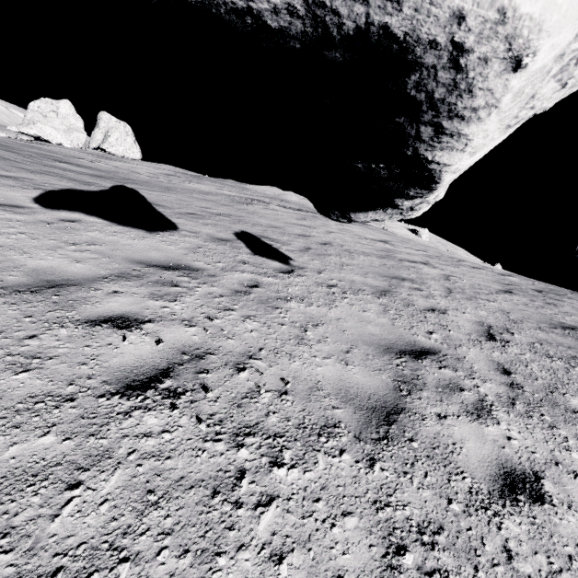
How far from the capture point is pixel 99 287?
3.86 meters

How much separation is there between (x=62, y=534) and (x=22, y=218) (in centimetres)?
604

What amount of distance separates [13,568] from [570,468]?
4234 millimetres

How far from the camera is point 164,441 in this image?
2101 millimetres

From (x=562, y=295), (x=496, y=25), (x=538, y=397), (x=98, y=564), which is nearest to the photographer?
(x=496, y=25)

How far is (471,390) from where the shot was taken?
3670 millimetres

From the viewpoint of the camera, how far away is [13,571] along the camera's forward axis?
1.35m

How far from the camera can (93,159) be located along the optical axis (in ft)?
56.4

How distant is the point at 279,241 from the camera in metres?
8.93

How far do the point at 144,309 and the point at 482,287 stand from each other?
9.90 meters

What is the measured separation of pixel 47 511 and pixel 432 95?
2.46 m

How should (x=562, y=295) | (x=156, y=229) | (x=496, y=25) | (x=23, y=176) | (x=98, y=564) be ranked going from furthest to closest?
(x=562, y=295) > (x=23, y=176) > (x=156, y=229) > (x=98, y=564) > (x=496, y=25)

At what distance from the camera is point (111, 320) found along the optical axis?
10.7 ft

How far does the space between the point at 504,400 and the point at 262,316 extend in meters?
3.25

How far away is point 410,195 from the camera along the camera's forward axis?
3.89ft

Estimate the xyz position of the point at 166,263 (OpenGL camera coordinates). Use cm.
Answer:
(-215, 44, -516)

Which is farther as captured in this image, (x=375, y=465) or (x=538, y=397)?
(x=538, y=397)

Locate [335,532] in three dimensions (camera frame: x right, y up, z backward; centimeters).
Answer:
(29, -150, -182)

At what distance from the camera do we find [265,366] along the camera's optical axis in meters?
3.16

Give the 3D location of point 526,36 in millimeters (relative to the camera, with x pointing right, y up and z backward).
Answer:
(416, 442, -513)

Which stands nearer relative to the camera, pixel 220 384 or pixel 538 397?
pixel 220 384

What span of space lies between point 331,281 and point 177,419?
15.5 ft

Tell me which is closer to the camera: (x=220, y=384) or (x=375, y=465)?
(x=375, y=465)
